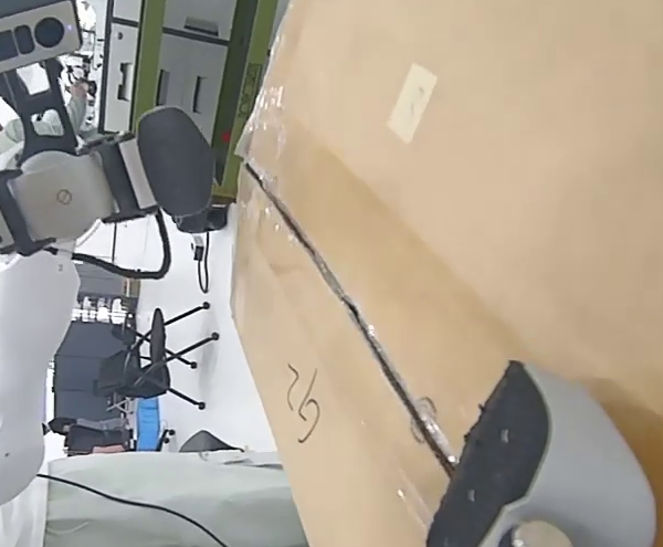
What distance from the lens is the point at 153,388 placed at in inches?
124.49

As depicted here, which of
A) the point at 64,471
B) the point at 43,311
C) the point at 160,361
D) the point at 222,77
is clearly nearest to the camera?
the point at 43,311

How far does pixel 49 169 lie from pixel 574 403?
0.304m

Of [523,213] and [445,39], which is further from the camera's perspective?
[445,39]

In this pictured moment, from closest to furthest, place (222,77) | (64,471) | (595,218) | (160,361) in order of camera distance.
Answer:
(595,218), (64,471), (222,77), (160,361)

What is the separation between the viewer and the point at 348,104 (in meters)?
0.232

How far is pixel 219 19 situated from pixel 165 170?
5.354 feet

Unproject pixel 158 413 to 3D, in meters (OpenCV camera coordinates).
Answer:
(-1.373, 1.073, 3.883)

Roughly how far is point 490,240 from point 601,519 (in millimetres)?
84

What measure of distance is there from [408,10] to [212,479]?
27.43 inches

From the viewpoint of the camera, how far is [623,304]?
0.115 metres

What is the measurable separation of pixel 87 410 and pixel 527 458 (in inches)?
160.36

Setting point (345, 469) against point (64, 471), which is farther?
point (64, 471)

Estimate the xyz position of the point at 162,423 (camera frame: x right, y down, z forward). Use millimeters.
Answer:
(-1362, 1173, 3948)

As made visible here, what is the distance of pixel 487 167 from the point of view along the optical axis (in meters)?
0.152

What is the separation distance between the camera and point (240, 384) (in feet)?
8.685

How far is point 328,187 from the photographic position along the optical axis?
23.8 cm

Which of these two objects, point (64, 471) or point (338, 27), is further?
point (64, 471)

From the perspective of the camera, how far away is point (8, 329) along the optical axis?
1.403ft

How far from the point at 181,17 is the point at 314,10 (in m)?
1.621

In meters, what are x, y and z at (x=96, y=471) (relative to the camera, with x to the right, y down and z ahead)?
(-0.347, 0.284, 0.695)

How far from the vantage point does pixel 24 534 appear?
0.580 metres

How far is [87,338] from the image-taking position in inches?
139.77
